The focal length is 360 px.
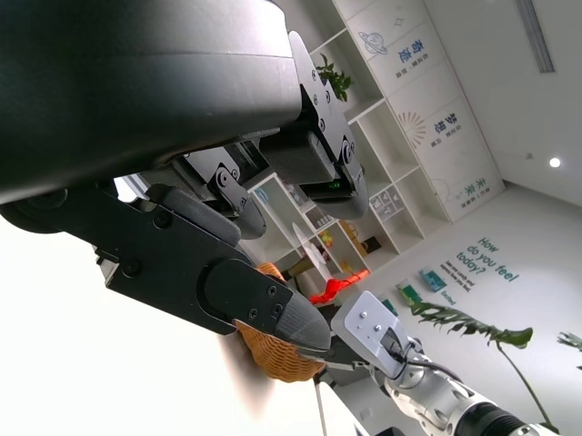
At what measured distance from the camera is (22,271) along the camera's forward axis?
11.82 inches

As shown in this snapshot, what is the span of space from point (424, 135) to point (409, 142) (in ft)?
0.539

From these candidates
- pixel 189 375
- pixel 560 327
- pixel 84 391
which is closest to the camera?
pixel 84 391

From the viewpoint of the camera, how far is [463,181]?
12.516 feet

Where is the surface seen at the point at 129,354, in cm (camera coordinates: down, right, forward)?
(13.6, -16.6, 35.7)

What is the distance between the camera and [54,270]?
0.333 m

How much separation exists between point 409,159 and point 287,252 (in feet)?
5.429

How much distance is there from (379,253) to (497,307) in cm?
157.4

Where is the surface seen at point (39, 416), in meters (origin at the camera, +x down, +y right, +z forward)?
(0.136, -0.176, 0.245)

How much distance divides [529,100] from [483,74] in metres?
0.485

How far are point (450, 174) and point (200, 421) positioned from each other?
3867 millimetres

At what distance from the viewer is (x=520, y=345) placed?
5.913 feet

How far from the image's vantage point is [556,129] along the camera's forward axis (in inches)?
108.38

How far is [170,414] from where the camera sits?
0.358m

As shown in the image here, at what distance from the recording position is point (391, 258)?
4112 millimetres

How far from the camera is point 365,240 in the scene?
4299 mm

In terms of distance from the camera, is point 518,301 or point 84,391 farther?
point 518,301

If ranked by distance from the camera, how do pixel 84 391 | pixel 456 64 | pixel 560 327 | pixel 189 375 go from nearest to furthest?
pixel 84 391 < pixel 189 375 < pixel 560 327 < pixel 456 64

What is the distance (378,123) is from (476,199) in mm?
1340

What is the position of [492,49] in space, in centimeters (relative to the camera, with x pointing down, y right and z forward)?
(-134.8, 156.5, 284.7)

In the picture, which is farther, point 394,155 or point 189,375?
point 394,155

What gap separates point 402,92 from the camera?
11.430 ft

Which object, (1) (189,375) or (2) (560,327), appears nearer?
(1) (189,375)
